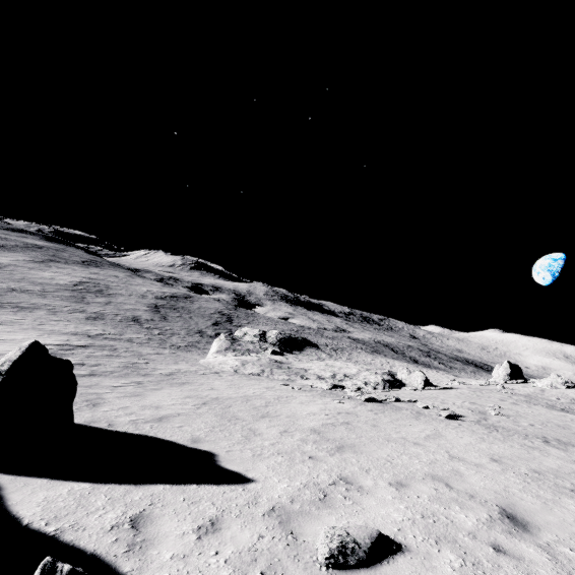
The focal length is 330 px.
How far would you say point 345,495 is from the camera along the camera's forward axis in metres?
6.21

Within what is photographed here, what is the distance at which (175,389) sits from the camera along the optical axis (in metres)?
16.6

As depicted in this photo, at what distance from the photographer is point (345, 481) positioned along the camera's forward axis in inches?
272

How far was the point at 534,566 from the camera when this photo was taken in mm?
4439

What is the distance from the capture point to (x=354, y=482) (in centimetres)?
690

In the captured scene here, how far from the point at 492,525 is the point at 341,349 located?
74.1 metres

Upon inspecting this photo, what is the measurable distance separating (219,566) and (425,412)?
15.0 metres

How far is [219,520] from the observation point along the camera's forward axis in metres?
4.97

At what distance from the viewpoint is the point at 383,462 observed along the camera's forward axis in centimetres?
832

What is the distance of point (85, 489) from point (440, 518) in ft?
20.0

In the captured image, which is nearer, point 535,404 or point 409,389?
point 535,404

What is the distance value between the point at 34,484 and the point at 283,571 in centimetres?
468

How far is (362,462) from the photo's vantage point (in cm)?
819

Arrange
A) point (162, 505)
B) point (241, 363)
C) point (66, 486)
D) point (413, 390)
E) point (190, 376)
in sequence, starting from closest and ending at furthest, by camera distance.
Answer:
point (162, 505) < point (66, 486) < point (190, 376) < point (413, 390) < point (241, 363)

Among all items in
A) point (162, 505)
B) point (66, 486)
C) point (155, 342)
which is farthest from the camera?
point (155, 342)

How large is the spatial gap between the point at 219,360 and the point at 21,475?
97.6 feet

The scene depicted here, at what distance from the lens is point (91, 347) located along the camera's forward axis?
29.5 m

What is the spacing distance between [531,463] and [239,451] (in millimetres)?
8007

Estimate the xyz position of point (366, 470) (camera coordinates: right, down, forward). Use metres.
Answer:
(1.82, 4.28, 7.63)

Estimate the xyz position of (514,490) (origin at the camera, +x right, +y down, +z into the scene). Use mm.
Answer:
(4826, 4344, 7108)

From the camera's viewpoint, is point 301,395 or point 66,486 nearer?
point 66,486

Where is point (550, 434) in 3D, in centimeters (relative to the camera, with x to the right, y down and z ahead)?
(1065, 601, 1358)
